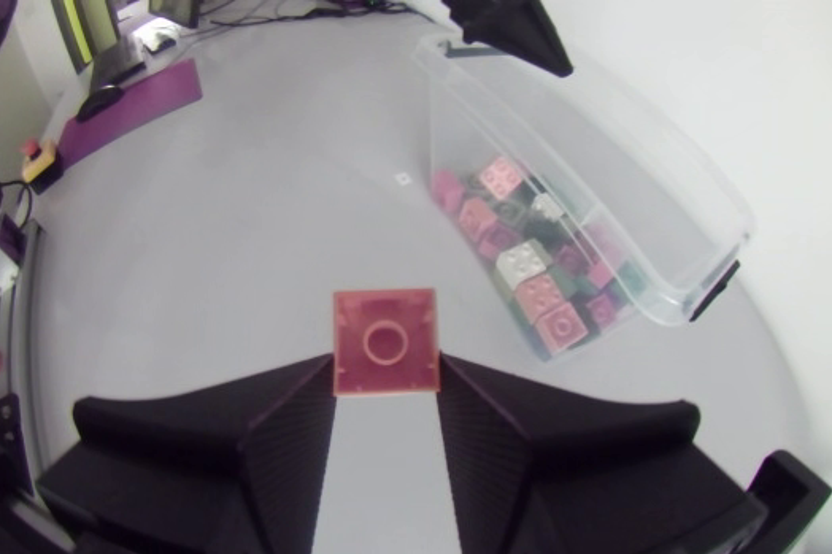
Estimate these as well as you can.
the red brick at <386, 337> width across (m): 0.029
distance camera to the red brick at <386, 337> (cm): 10.2
